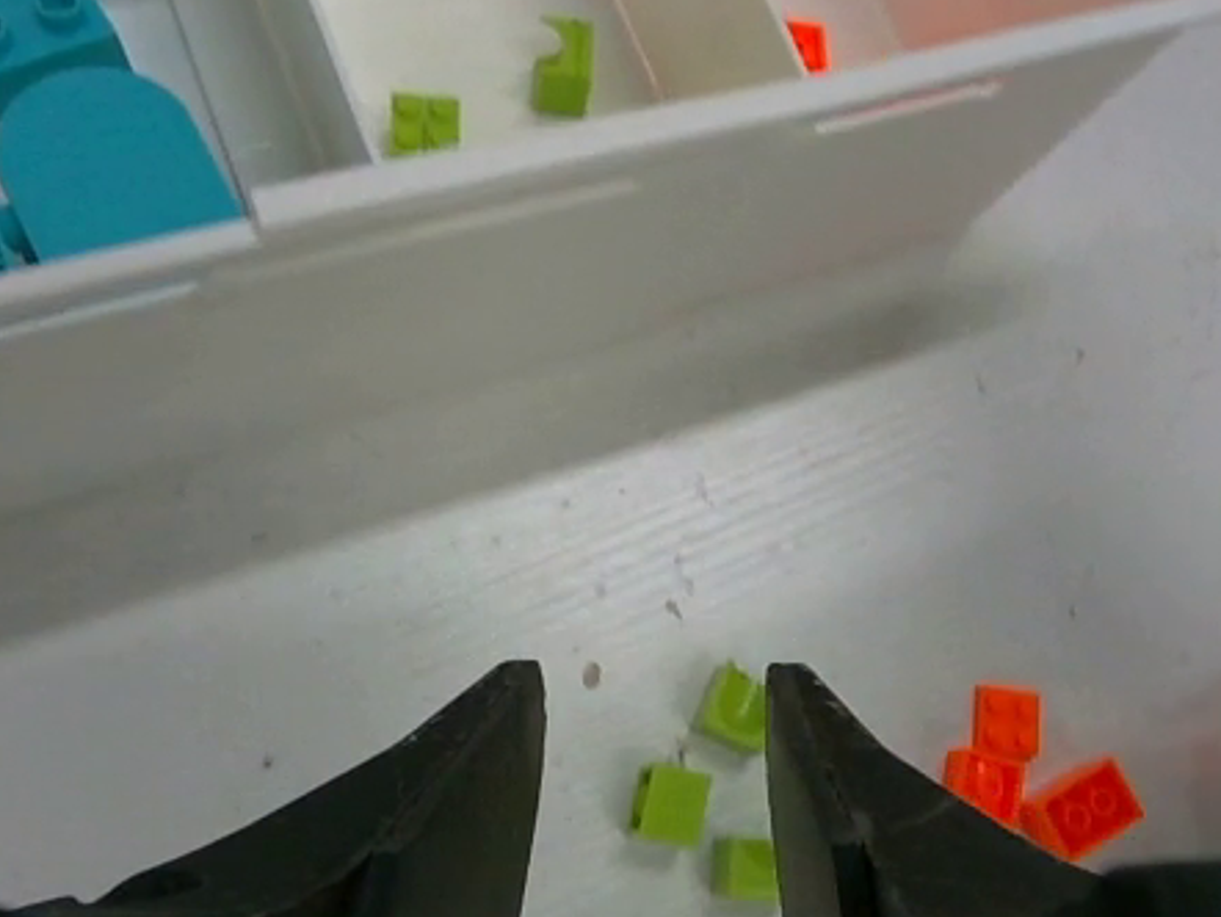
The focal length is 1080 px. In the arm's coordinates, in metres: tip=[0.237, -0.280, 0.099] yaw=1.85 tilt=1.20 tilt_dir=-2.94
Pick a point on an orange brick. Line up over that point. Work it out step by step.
Orange brick: pixel (1009, 716)
Going straight down, the gripper lands at: (592, 767)
Error right in the picture ≈ 0.100 m
Error up in the picture ≈ 0.014 m
Picture right, in the arm's axes = (cos(yaw), sin(yaw)) = (cos(1.85), sin(1.85)) = (-0.276, 0.961)
Picture up, in the arm's axes = (-sin(yaw), cos(yaw)) = (-0.961, -0.276)
Move = error right × picture right + error up × picture up = 0.100 × (-0.276, 0.961) + 0.014 × (-0.961, -0.276) = (-0.041, 0.092) m
Goal = tip + move = (0.237, -0.280) + (-0.041, 0.092) = (0.196, -0.188) m
Distance to move = √((-0.041)² + 0.092²) = 0.101 m
Lined up already (within 0.02 m)? 0.101 ≥ 0.02, so no
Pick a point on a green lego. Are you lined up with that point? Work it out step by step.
Green lego: pixel (669, 802)
Going straight down, the gripper lands at: (592, 767)
Error right in the picture ≈ 0.016 m
Error up in the picture ≈ -0.008 m
Picture right, in the arm's axes = (cos(yaw), sin(yaw)) = (cos(1.85), sin(1.85)) = (-0.276, 0.961)
Picture up, in the arm's axes = (-sin(yaw), cos(yaw)) = (-0.961, -0.276)
Move = error right × picture right + error up × picture up = 0.016 × (-0.276, 0.961) + (-0.008) × (-0.961, -0.276) = (0.003, 0.018) m
Goal = tip + move = (0.237, -0.280) + (0.003, 0.018) = (0.240, -0.262) m
Distance to move = √(0.003² + 0.018²) = 0.018 m
Lined up (within 0.02 m)? 0.018 < 0.02, so yes
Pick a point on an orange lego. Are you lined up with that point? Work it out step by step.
Orange lego: pixel (1001, 788)
Going straight down, the gripper lands at: (592, 767)
Error right in the picture ≈ 0.095 m
Error up in the picture ≈ -0.003 m
Picture right, in the arm's axes = (cos(yaw), sin(yaw)) = (cos(1.85), sin(1.85)) = (-0.276, 0.961)
Picture up, in the arm's axes = (-sin(yaw), cos(yaw)) = (-0.961, -0.276)
Move = error right × picture right + error up × picture up = 0.095 × (-0.276, 0.961) + (-0.003) × (-0.961, -0.276) = (-0.023, 0.092) m
Goal = tip + move = (0.237, -0.280) + (-0.023, 0.092) = (0.214, -0.188) m
Distance to move = √((-0.023)² + 0.092²) = 0.095 m
Lined up (within 0.02 m)? 0.095 ≥ 0.02, so no
